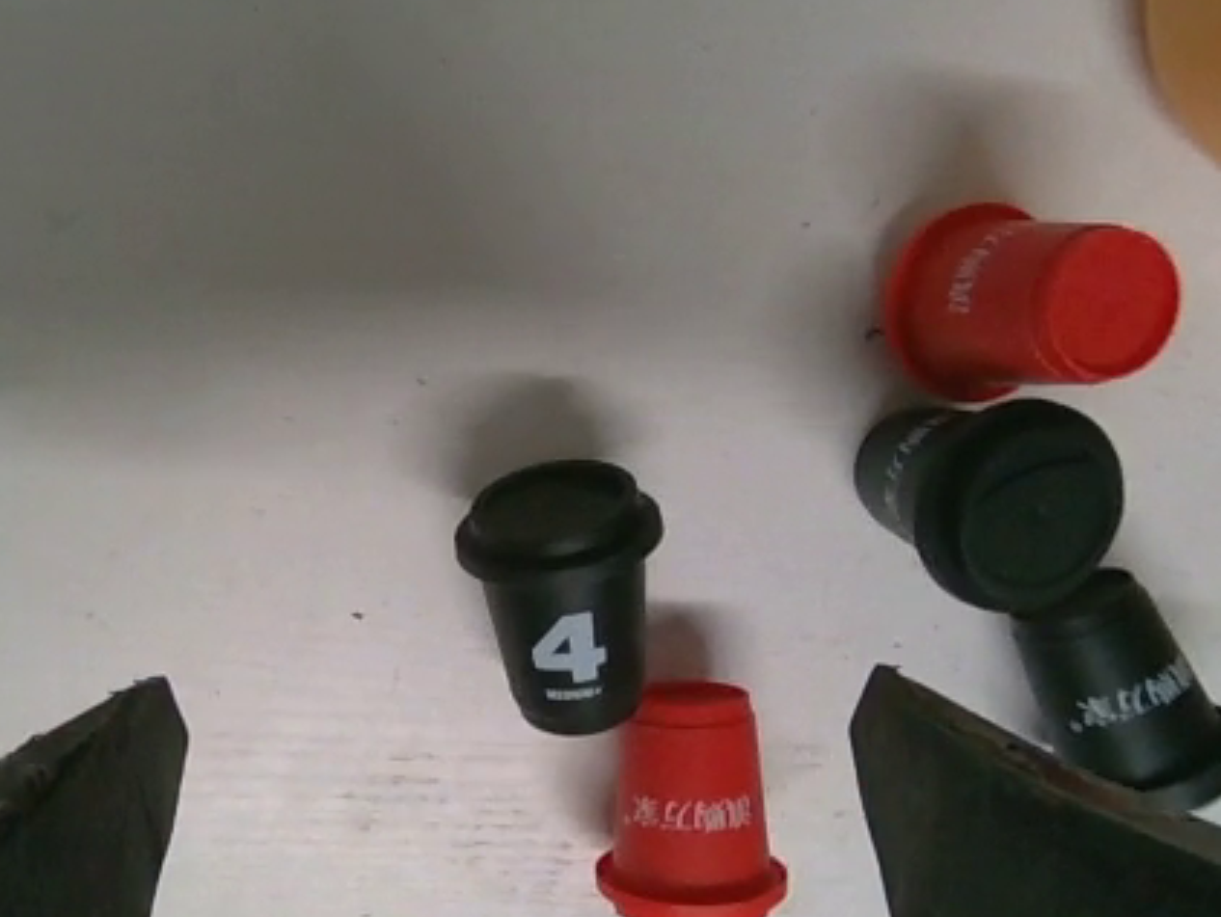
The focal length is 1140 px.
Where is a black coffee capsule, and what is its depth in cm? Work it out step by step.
Location: (559, 539)
Opposite edges: (531, 465), (629, 713)
Size in pixels = √((629 − 531)² + (713 − 465)²) = 267 px
True size ≈ 4.8 cm
Distance from the camera = focal length × true size / size in pixels = 1140 × 4.8 / 267 = 20.5 cm
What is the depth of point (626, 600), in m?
0.19
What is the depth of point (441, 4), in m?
0.19
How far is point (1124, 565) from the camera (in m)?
0.23
